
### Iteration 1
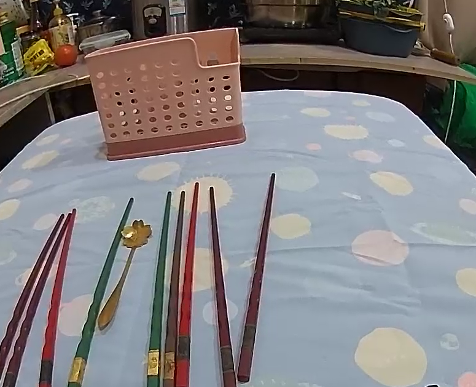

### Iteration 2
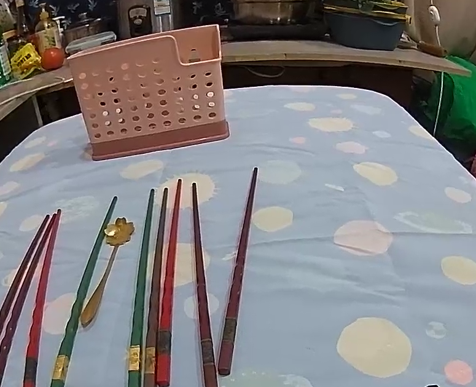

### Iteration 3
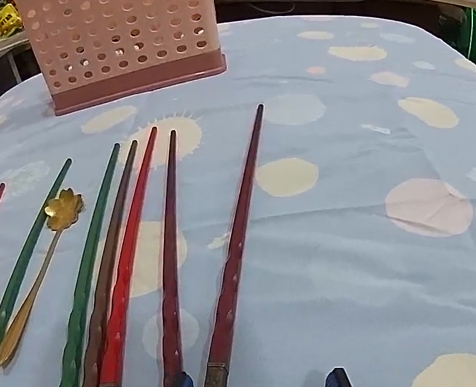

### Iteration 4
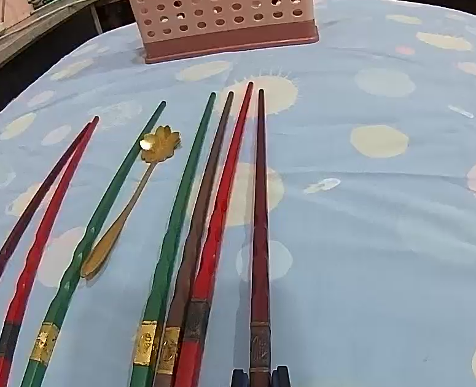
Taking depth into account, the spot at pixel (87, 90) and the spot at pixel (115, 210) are 22.4 cm apart.
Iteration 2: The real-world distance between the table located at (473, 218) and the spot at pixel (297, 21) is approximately 89.1 cm.
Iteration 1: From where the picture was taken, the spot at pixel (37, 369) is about 21.8 cm away.
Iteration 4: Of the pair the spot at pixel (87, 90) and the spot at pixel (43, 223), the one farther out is the spot at pixel (87, 90).
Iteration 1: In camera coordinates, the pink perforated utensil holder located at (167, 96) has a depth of 45.2 cm.
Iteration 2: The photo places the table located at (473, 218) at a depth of 31.6 cm.
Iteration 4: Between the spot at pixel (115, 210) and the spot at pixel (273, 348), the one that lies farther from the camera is the spot at pixel (115, 210).
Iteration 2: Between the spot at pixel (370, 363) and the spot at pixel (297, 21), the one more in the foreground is the spot at pixel (370, 363).
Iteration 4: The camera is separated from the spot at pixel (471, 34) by 38.0 cm.
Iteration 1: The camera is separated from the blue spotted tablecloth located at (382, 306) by 24.4 cm.
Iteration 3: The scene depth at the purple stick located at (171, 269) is 17.0 cm.
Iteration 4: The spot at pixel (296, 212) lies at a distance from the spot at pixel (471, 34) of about 38.8 cm.
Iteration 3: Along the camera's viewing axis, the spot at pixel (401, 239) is 16.6 cm out.
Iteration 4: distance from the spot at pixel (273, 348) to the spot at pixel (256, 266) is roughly 3.9 cm
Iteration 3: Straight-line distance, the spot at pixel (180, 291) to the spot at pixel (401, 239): 10.4 cm.
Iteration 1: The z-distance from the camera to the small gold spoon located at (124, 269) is 30.1 cm.
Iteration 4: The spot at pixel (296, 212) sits 18.3 cm from the camera.
